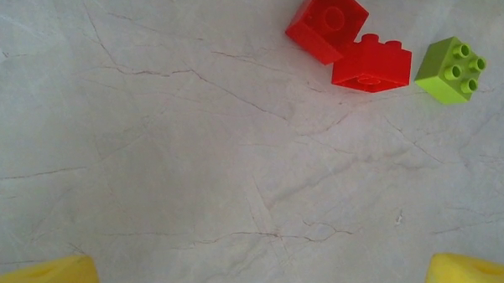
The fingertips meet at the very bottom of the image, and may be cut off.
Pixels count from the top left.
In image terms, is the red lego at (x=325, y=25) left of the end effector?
no

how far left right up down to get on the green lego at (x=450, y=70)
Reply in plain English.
Depth aside, aligning with the green lego at (x=450, y=70) needs a move of 11.8 cm right and 2.7 cm up.

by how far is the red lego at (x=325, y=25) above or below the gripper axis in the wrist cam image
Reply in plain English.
The up/down move of the end effector in its own frame that lines it up with the red lego at (x=325, y=25) is 5.4 cm up.

